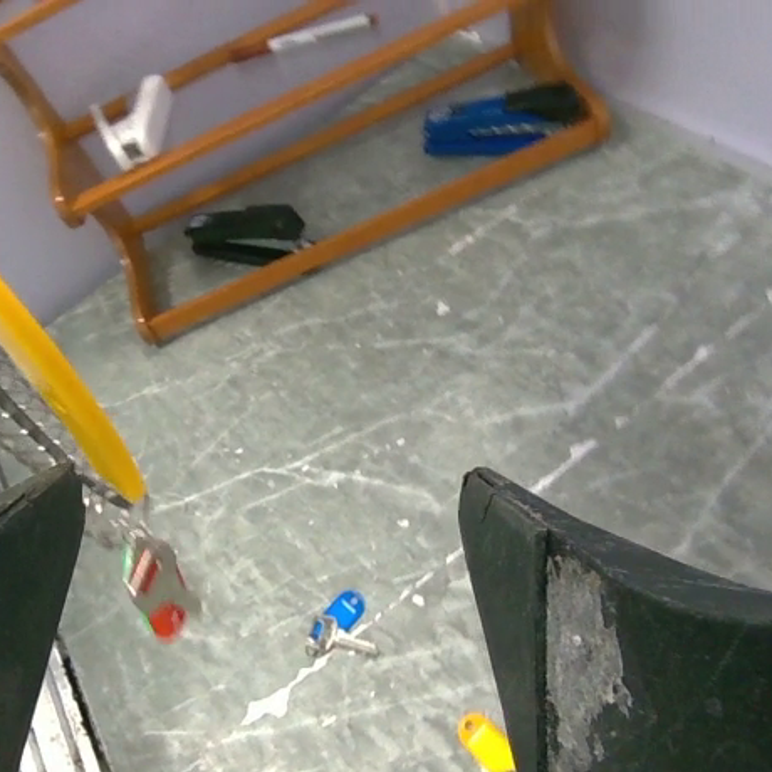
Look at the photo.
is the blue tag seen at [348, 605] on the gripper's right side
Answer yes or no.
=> yes
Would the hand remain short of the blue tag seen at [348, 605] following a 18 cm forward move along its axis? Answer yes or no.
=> no
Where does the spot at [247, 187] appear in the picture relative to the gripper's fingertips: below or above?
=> above
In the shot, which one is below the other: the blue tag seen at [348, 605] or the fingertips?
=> the blue tag seen at [348, 605]
